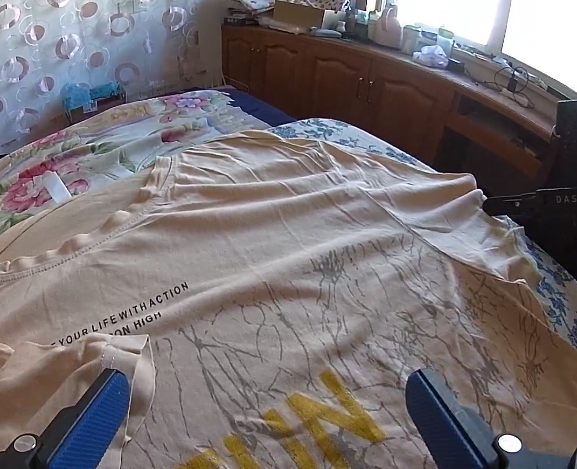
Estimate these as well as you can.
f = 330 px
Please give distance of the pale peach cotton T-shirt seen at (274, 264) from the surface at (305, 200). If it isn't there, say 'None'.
About 71 millimetres.
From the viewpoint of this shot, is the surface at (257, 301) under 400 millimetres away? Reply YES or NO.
YES.
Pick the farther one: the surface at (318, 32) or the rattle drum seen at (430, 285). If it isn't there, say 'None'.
None
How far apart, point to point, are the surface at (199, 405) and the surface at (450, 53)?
About 1626 millimetres.
